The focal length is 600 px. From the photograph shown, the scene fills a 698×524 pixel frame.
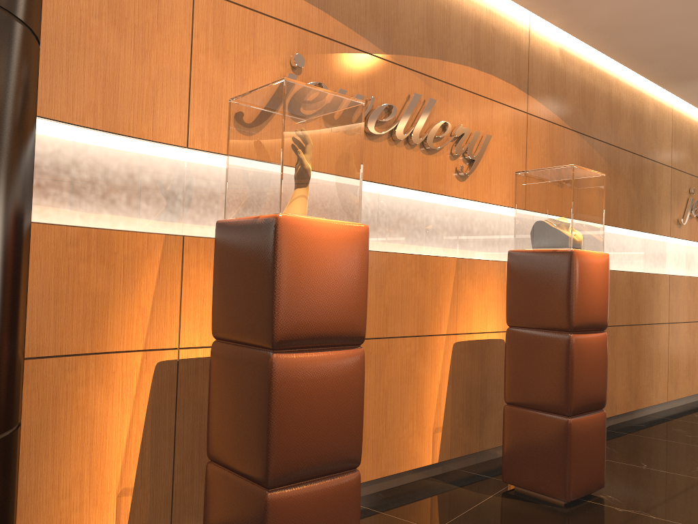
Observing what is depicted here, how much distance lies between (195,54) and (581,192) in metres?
2.32

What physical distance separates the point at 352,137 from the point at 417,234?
1.50 meters

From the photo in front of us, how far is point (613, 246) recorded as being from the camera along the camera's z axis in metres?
5.60

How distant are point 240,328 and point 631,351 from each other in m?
4.77

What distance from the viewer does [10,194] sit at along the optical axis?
1212mm

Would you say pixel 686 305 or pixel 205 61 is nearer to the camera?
pixel 205 61

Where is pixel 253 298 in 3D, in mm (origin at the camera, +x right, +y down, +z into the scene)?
(-351, 134, 2218)

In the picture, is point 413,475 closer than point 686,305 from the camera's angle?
Yes

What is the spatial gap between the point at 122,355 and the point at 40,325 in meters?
0.37

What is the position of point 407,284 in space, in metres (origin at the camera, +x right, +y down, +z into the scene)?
(0.37, 0.14, 3.75)

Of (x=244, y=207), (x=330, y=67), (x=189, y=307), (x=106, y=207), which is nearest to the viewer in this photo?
(x=244, y=207)

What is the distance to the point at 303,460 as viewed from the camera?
86.5 inches

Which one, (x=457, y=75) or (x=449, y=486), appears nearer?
(x=449, y=486)

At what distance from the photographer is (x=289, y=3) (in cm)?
316

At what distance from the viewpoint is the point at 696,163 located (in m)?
6.95

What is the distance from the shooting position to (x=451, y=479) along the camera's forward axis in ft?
12.9

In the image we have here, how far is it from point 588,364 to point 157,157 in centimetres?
267

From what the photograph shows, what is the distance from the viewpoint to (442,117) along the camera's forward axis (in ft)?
13.0

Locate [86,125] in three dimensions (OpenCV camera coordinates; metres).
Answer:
(-1.07, -0.55, 2.45)

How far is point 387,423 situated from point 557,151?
8.90ft

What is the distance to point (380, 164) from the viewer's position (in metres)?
3.60

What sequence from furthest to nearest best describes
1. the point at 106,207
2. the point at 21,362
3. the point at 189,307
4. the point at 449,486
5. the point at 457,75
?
the point at 457,75 > the point at 449,486 > the point at 189,307 > the point at 106,207 > the point at 21,362

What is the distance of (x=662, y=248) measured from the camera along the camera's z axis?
6336mm
